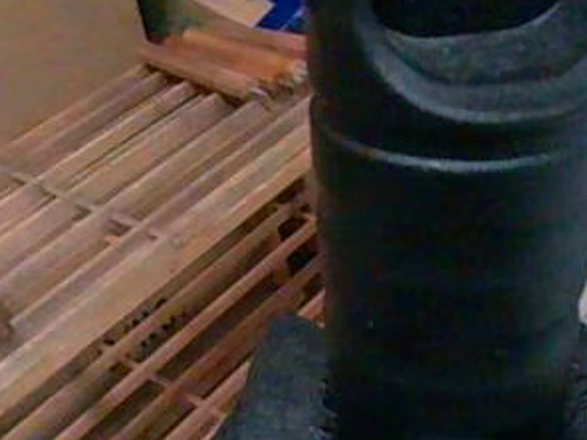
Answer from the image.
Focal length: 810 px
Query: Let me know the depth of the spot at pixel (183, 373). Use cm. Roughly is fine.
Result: Roughly 76 centimeters.
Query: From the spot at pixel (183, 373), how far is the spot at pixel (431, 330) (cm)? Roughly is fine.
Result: Looks like 72 centimeters.
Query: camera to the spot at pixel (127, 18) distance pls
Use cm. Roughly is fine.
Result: That's 87 centimeters.
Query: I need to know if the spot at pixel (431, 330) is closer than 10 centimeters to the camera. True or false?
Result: true
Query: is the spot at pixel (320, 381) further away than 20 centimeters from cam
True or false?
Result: false
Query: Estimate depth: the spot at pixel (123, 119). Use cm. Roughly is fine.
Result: Close to 74 centimeters.
